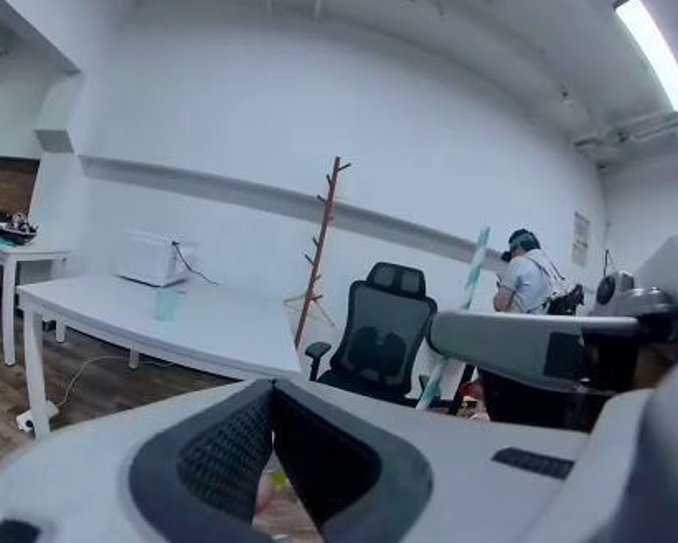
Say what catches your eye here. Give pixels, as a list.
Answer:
- seated person [517,273]

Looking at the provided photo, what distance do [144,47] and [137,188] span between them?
4.041 feet

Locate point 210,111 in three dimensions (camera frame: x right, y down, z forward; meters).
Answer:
(-0.826, -1.119, 1.356)

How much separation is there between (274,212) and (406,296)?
1.02 metres

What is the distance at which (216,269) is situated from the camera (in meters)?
1.58

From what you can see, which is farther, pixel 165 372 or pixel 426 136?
pixel 426 136

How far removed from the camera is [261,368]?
2.031 ft

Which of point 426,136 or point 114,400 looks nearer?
point 114,400

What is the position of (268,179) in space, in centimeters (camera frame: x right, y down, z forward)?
(-44.1, -60.6, 150.3)

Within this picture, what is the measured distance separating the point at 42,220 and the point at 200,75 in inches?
66.49

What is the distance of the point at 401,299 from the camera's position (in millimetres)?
1505

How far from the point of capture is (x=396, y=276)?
1.54 metres

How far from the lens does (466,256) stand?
2.07 m

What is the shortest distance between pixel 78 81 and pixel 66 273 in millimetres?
1493

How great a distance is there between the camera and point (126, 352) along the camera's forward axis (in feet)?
4.68

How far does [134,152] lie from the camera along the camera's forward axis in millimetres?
1223

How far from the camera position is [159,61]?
119.0cm
